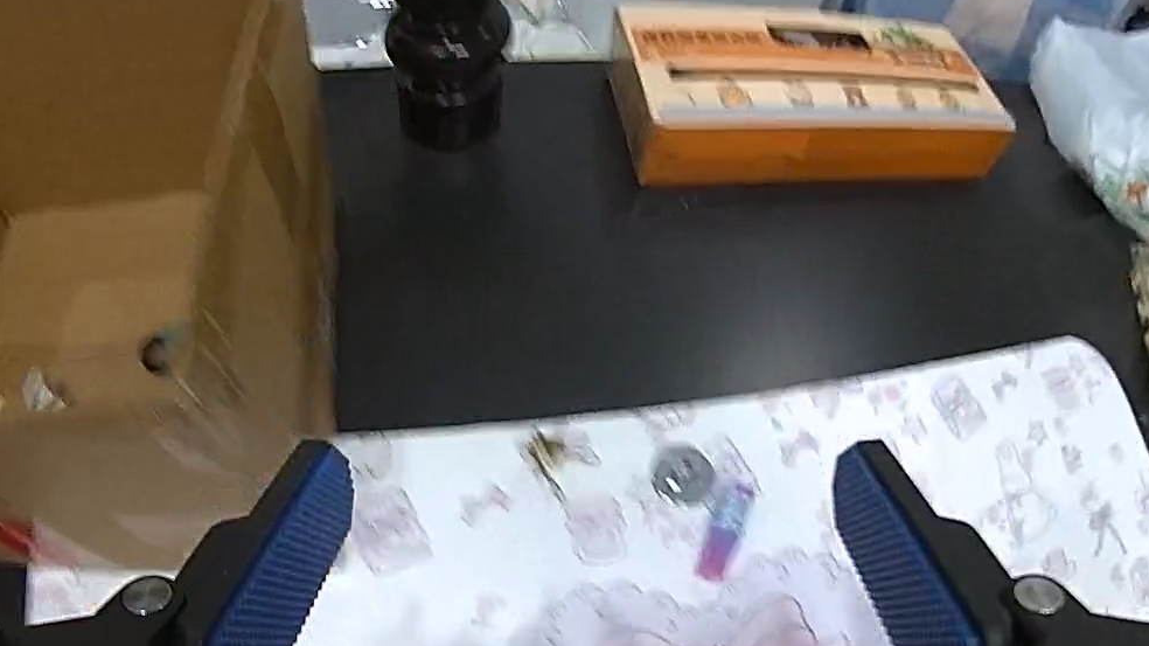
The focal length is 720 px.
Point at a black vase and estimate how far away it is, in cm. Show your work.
Location: (448, 27)
Endpoints: (385, 47), (504, 59)
Apparent span = sqrt((504 - 385)^2 + (59 - 47)^2) = 120 px
True span: about 8.4 cm
Distance = focal length * true span / apparent span = 720 * 8.4 / 120 = 50.4 cm
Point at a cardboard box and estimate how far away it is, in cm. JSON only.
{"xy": [722, 95], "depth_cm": 50.4}
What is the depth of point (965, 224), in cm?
55.7
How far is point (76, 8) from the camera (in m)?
0.32
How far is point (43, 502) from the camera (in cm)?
21.5
